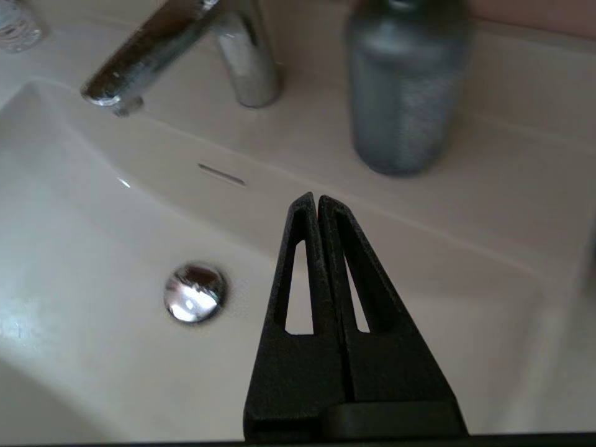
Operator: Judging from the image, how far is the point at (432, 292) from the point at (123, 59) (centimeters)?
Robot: 28.5
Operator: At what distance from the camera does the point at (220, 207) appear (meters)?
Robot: 0.416
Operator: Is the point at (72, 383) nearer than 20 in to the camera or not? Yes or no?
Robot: yes
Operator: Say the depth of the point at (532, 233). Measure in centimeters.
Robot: 27.0
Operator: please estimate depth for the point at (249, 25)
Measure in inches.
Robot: 12.5
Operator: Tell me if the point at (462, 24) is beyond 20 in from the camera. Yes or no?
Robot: no
